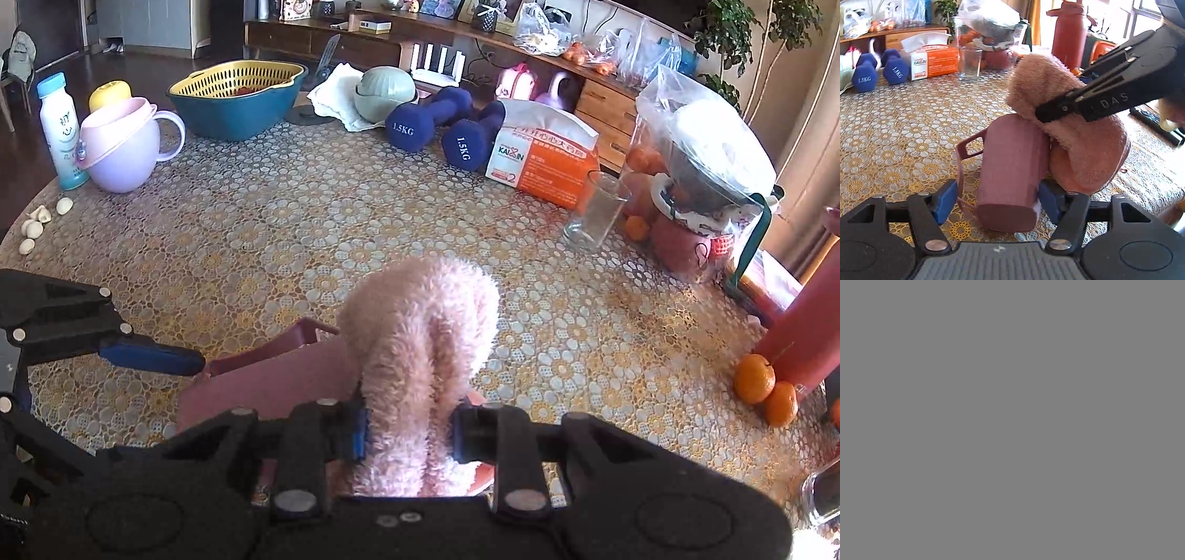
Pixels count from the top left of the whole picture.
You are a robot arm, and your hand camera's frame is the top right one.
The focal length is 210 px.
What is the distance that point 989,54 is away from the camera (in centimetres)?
56.2

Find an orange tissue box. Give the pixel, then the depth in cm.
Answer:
[933,59], 46.3 cm

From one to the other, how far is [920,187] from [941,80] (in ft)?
1.114

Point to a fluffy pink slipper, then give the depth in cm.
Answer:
(1071, 128), 18.8 cm

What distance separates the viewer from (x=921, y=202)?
0.302 feet

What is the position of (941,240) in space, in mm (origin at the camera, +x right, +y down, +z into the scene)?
(-24, 35, 64)

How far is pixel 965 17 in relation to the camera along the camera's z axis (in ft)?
1.575

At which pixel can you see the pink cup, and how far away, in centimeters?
(1011, 170), 17.1 centimeters

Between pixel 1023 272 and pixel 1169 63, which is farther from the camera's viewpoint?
pixel 1169 63

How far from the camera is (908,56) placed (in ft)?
1.407

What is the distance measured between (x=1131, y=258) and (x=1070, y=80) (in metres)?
0.168

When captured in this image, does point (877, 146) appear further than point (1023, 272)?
Yes

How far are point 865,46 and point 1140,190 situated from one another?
1850mm

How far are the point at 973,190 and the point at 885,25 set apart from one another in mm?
1699

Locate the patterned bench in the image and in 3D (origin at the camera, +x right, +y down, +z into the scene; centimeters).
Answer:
[860,142], at (-22.3, 0.6, 25.3)

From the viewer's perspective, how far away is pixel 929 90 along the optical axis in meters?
0.427

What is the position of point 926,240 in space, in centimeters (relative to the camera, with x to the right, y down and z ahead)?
(-2.9, 3.5, 6.2)

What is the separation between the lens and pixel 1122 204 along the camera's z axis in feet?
0.272

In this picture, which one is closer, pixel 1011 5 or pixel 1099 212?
pixel 1099 212

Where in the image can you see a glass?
(970,63)

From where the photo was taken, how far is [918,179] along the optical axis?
22.6cm

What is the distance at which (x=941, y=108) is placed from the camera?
1.207 ft
